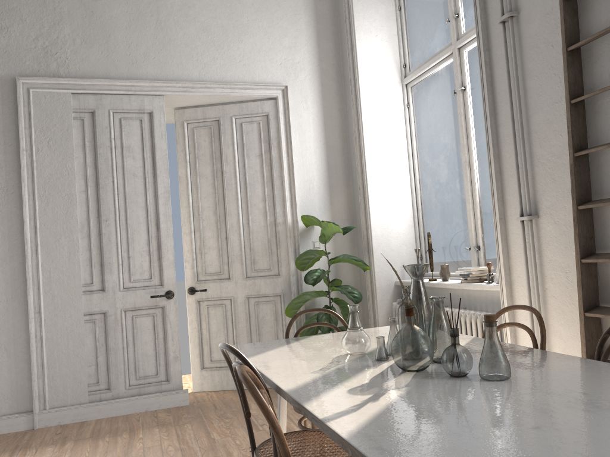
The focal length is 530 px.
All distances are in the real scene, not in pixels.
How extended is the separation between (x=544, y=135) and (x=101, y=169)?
141 inches

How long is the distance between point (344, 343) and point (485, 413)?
0.99 metres

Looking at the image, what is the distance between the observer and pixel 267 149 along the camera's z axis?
17.0 feet

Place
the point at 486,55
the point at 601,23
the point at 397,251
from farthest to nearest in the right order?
the point at 397,251 → the point at 486,55 → the point at 601,23

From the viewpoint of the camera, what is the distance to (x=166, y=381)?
472cm

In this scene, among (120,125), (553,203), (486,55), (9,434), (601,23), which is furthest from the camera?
(120,125)

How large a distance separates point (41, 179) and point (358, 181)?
2826 mm

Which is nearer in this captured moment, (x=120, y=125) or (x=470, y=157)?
(x=470, y=157)

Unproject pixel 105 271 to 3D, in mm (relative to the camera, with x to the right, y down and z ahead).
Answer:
(-1741, 331, 4601)

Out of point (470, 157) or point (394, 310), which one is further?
point (394, 310)

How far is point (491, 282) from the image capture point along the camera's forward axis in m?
3.77

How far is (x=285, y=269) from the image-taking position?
16.8 feet

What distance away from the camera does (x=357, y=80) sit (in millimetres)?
5069

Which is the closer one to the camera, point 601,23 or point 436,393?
point 436,393

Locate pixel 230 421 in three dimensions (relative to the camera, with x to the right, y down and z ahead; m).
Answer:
(-0.58, 1.47, 4.11)

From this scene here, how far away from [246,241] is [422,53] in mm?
2428

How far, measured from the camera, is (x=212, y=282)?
517 cm

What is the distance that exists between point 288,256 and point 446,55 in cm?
229

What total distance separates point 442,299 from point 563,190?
116 cm

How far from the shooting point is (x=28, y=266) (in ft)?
14.4

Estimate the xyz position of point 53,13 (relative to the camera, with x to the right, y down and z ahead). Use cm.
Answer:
(-219, -191, 460)

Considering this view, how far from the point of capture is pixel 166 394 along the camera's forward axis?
15.3 ft

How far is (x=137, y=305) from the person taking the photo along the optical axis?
467cm
